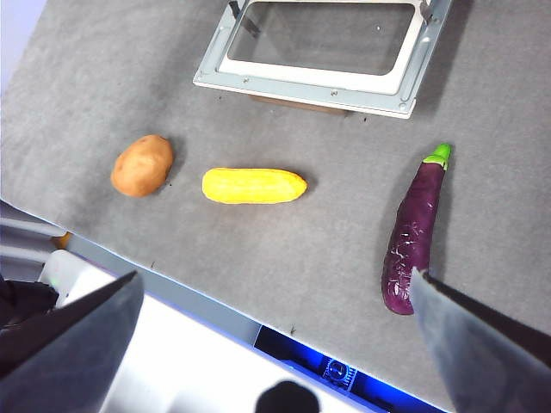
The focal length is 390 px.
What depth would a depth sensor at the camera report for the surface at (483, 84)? 0.398 meters.
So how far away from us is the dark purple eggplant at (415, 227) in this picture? 0.356 meters.
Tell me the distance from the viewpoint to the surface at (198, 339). 0.470 meters.
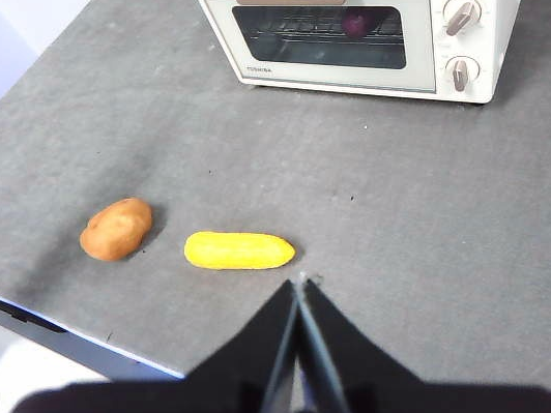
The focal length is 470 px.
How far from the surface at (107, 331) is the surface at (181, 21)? 0.608 meters.
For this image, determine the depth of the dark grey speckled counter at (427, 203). 0.528 meters.
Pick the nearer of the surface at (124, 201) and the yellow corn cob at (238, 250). The yellow corn cob at (238, 250).
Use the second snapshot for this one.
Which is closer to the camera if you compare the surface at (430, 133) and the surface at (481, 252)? The surface at (481, 252).
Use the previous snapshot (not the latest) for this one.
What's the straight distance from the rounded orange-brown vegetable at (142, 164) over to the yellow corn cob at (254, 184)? 0.168 meters.
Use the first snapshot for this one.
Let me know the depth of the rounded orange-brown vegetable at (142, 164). 0.509 meters.
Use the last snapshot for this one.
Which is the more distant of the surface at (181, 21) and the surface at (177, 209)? The surface at (181, 21).
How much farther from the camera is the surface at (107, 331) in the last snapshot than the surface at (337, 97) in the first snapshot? 0.157 meters.
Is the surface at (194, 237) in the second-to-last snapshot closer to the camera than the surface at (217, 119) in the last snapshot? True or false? True.
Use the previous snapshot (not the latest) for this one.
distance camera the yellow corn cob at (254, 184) 0.441 meters.
